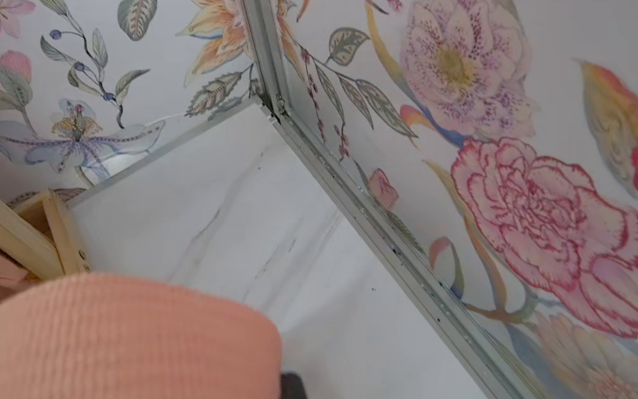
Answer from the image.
Query: Let me know the depth of pixel (82, 210). Tell me briefly.
Result: About 21.7 inches from the camera.
Query: Is pixel (454, 68) at a shallower depth than pixel (515, 296)?
Result: yes
Query: What's the z-distance of pixel (550, 295) from the camera? Tell me briefly.
Result: 13.7 inches from the camera.
Query: Could you estimate how far pixel (108, 115) is from the camera? Tell me briefly.
Result: Somewhere near 21.8 inches.
Query: What's the camera's distance to pixel (192, 53)? Tell me briefly.
Result: Maybe 22.0 inches.
